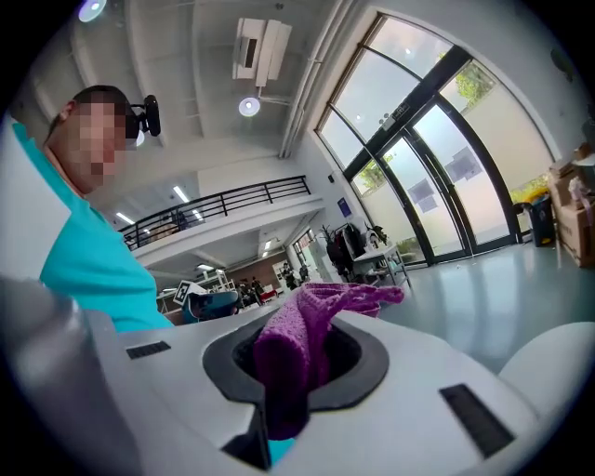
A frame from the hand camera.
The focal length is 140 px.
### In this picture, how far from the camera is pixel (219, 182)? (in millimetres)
Roughly 3727 millimetres.

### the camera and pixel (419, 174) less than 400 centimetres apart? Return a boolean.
true

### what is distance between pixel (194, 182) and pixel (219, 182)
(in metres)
About 1.361 metres.

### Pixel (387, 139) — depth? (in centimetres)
Its depth is about 215.5 centimetres.

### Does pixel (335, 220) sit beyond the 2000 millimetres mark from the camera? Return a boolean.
true

